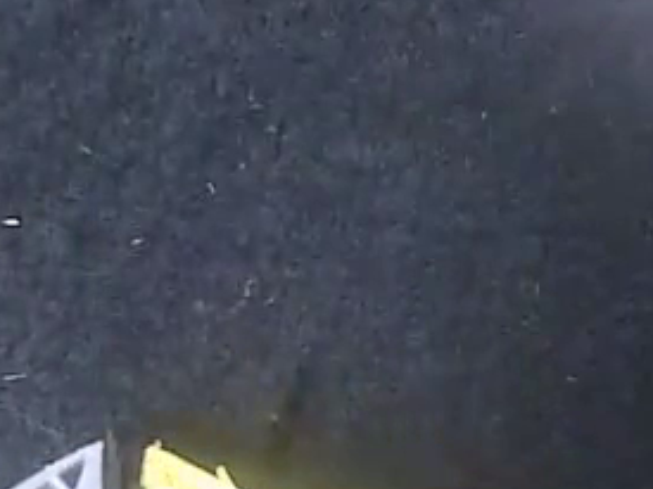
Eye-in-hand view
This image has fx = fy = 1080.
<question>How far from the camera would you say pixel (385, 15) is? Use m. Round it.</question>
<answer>0.16</answer>
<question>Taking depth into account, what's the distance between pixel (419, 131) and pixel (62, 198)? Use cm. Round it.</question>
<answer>5</answer>
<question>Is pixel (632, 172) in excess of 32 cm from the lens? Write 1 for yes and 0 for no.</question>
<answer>0</answer>
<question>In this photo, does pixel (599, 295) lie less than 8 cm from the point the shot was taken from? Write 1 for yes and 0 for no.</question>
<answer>0</answer>
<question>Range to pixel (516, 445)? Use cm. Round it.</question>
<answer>15</answer>
